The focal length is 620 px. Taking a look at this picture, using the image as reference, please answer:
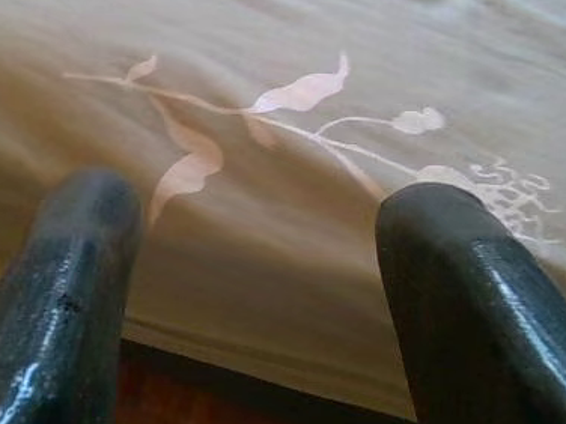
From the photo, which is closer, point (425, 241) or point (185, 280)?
point (425, 241)

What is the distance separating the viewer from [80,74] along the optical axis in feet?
0.997

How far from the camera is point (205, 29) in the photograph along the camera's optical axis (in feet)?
1.079

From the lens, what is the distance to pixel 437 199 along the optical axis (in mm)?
92

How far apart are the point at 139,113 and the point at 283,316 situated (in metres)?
0.141

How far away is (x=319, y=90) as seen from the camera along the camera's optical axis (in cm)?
32.9

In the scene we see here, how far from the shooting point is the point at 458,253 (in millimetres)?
79

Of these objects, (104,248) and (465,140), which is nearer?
(104,248)

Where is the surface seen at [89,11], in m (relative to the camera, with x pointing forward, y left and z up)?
(0.316, 0.105, 0.110)

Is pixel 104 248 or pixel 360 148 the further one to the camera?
pixel 360 148

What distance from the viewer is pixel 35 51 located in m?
0.302

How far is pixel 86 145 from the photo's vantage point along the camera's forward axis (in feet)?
0.992

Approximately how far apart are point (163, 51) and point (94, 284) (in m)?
0.271

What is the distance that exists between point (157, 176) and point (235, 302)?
0.094m

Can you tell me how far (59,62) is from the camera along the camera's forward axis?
0.995ft

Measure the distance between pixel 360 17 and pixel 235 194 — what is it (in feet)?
0.446

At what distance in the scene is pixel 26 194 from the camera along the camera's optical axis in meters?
0.316

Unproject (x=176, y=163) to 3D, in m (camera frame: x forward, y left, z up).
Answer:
(0.307, 0.055, 0.025)

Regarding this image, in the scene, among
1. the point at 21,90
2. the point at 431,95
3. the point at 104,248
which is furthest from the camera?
the point at 431,95

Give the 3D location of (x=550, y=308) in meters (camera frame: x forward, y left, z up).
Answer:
(0.068, -0.028, -0.010)

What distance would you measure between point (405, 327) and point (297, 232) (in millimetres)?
219

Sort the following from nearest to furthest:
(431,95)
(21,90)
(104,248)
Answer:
(104,248) < (21,90) < (431,95)
